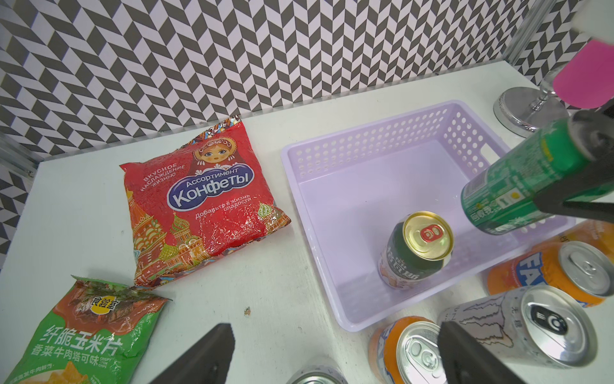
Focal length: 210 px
Q: i need the depth for pixel <280, 50>
Measure in m. Roughly is fine. Format: JSON
A: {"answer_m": 0.43}
Q: Looking at this photo, what's the depth of pixel <178, 306>? Measure in m. Roughly is fine. Format: JSON
A: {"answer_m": 0.30}
Q: Give me the range from the camera to pixel <128, 141>. Measure in m. Roughly is fine. Format: JSON
A: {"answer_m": 0.46}
